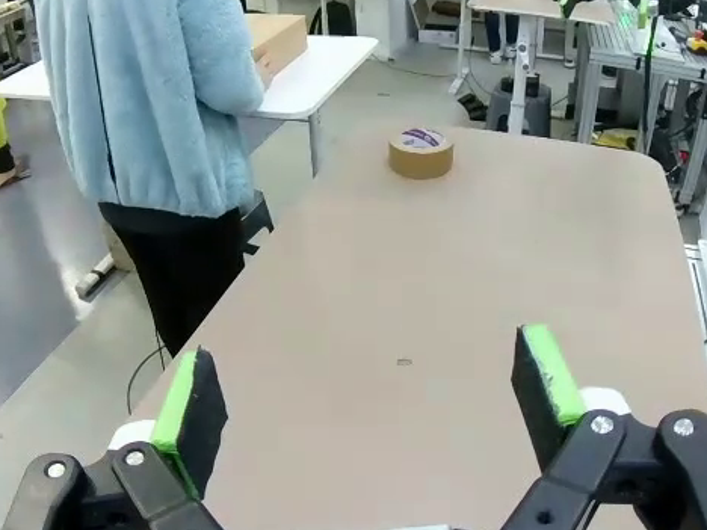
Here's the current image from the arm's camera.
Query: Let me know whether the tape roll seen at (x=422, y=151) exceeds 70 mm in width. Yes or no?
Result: yes
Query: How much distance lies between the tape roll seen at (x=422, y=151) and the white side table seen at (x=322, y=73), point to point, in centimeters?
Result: 59.0
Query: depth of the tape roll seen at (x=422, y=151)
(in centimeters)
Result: 85.4
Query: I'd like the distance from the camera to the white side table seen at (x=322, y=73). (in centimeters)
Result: 136.9
